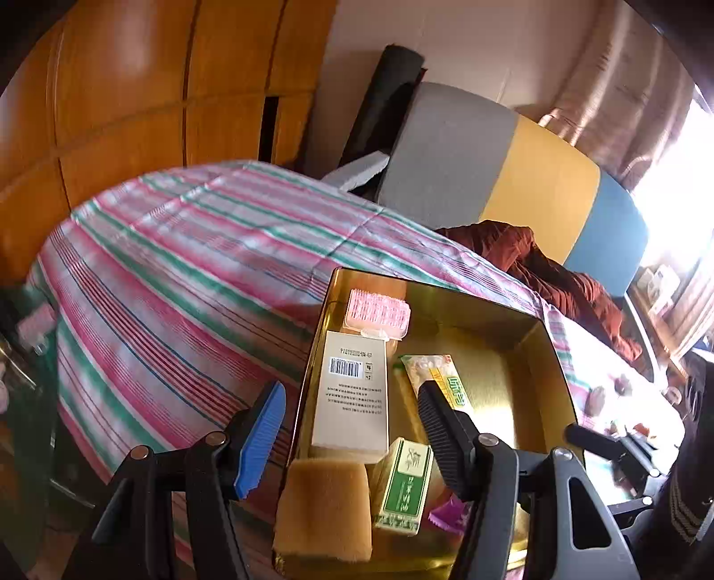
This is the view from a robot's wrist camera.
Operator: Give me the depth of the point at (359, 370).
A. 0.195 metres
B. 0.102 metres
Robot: A. 0.195 metres
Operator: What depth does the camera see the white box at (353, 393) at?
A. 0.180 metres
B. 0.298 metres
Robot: A. 0.180 metres
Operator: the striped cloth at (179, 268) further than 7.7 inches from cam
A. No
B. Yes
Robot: B. Yes
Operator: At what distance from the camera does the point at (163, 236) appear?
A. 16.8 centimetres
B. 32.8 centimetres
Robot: B. 32.8 centimetres
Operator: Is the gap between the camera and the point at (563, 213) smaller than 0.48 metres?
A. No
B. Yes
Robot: A. No
